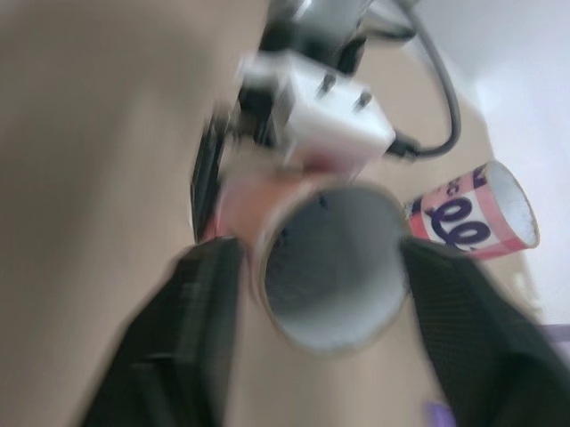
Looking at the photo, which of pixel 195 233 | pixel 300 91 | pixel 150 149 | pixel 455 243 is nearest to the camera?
pixel 300 91

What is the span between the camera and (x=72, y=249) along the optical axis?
0.19 metres

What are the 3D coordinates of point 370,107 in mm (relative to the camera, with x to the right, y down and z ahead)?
(36, -46, 148)

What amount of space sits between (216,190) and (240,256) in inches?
3.22

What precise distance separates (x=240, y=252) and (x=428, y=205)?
0.24 m

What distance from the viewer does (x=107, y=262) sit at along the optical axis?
196 mm

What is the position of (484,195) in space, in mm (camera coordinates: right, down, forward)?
(151, -16, 262)

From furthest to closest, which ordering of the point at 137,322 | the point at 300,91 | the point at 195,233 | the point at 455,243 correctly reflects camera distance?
the point at 455,243, the point at 195,233, the point at 300,91, the point at 137,322

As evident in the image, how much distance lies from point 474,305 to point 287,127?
85mm

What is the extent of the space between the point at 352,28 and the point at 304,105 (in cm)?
8.6

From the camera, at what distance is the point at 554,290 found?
52.2cm

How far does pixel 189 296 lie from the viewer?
66 mm

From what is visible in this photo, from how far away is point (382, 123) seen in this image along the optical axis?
0.14m

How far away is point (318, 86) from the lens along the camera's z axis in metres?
0.14

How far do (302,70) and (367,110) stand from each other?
3.1 centimetres

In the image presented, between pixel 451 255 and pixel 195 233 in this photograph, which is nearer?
pixel 451 255

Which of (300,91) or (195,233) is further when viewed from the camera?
(195,233)

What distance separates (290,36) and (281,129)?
0.07 meters

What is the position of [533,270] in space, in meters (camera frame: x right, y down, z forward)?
(0.391, 0.086, 0.547)

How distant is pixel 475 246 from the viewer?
0.919 feet

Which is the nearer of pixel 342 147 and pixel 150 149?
pixel 342 147

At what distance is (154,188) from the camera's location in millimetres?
227

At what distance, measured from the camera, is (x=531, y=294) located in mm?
498
